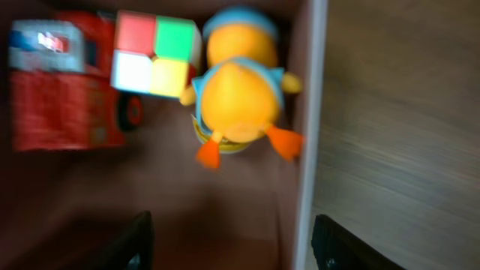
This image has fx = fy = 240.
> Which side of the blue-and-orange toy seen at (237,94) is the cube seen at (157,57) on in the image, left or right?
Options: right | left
left
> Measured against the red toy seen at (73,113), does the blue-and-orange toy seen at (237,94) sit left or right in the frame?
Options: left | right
right
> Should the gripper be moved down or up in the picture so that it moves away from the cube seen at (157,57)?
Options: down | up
down
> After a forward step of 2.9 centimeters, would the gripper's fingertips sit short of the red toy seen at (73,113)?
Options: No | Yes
Yes
